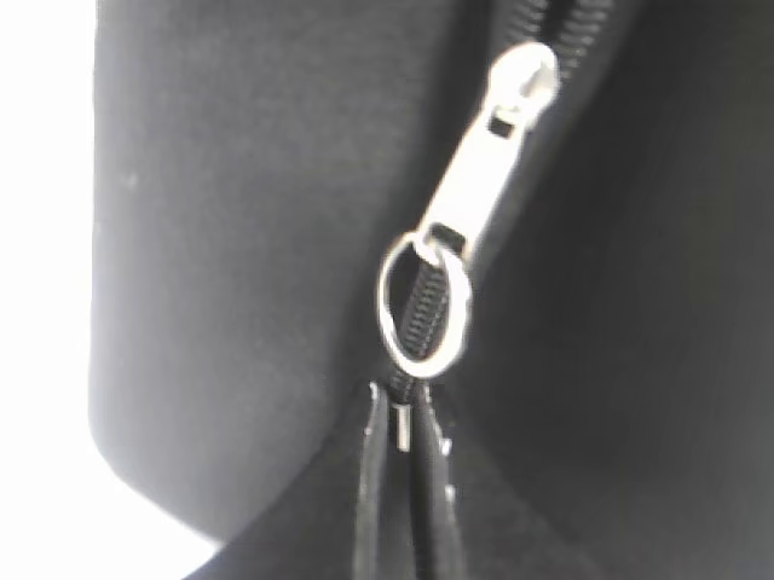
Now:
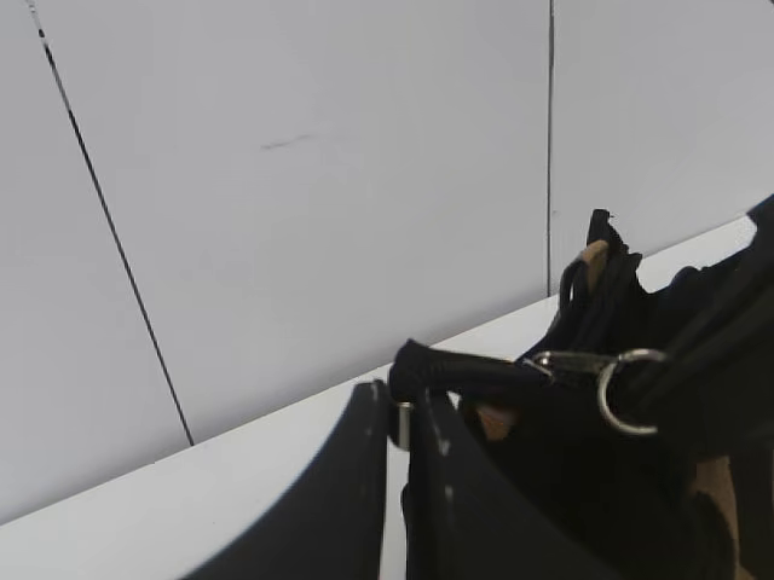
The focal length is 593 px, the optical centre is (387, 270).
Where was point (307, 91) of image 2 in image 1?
out of view
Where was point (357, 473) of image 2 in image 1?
on the gripper
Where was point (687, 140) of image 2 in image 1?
out of view
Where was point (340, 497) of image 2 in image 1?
on the gripper
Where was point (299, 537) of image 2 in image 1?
on the gripper
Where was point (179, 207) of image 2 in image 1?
out of view
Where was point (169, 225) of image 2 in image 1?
out of view
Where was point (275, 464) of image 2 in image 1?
out of view
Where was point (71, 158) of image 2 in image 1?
out of view
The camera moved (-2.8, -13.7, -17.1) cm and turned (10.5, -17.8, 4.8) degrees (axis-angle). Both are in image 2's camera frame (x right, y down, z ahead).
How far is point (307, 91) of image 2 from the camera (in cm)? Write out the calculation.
Match in image 1: out of view, so can't triangulate
Depth ≈ 42.6 cm
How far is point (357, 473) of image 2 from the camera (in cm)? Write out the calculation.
Match in image 1: it moves with the camera, so can't triangulate
Depth ≈ 8.4 cm
